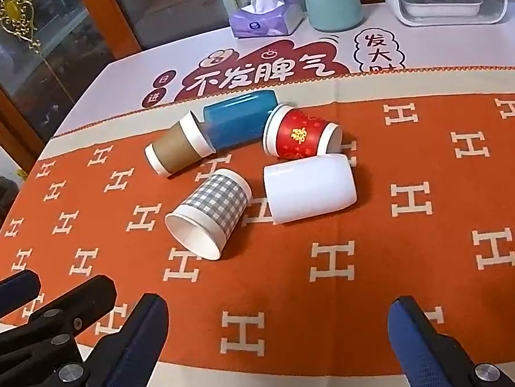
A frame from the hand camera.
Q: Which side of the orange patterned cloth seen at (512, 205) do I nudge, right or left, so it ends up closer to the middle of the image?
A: right
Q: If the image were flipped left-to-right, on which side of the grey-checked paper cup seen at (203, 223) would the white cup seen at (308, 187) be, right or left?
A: left
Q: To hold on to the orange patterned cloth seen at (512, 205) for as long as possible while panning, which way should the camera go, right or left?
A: right
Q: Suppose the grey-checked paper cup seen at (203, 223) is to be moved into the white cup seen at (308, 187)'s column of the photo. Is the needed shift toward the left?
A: no
